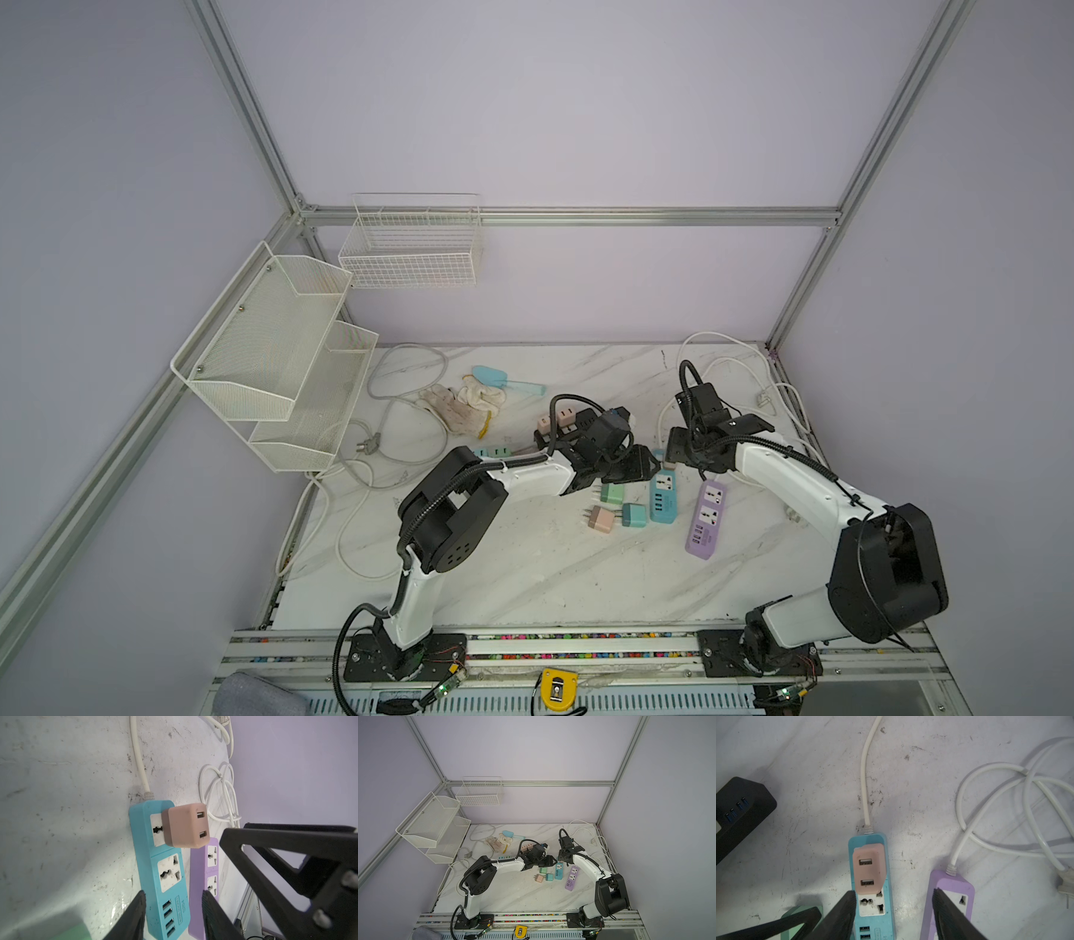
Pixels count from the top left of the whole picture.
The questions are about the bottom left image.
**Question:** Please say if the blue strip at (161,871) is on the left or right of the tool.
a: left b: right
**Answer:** a

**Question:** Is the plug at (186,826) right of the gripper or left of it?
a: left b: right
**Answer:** b

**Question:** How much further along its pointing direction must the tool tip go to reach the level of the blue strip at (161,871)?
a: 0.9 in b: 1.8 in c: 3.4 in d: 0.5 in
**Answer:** b

